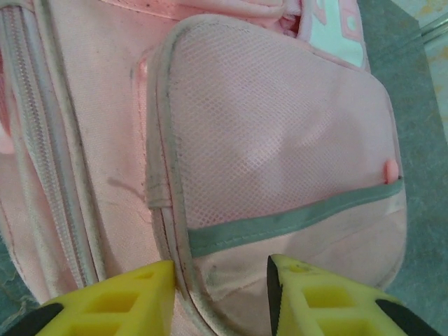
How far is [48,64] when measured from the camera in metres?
0.127

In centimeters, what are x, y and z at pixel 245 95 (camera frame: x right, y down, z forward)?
(1.1, -3.1, 11.9)

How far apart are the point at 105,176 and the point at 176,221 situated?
0.209 ft

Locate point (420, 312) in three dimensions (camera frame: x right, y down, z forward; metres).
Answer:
(0.262, 0.188, 0.357)

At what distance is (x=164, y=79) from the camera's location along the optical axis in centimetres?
9.8

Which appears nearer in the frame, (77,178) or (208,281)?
(208,281)

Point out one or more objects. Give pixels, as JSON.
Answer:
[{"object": "zip track", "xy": [28, 140]}, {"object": "mesh pocket", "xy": [280, 140]}]

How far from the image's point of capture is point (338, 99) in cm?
16.9

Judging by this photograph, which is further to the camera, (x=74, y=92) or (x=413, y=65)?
(x=413, y=65)

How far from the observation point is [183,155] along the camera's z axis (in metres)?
0.097

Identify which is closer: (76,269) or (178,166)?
(178,166)

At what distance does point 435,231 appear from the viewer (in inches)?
16.91

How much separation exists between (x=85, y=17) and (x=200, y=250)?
5.02 inches

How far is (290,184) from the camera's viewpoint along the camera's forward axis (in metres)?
0.125

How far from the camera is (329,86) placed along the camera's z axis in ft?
0.542

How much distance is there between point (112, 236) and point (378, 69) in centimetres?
47.8

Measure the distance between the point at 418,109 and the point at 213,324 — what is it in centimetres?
56.2

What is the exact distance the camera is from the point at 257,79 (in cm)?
12.5
